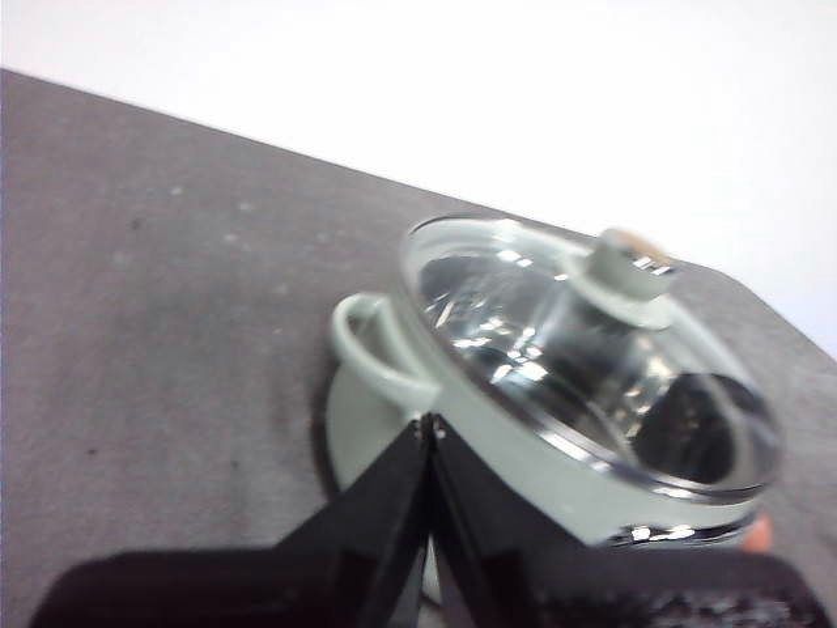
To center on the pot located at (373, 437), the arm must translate left.
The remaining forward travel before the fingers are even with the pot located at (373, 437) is 14.4cm.
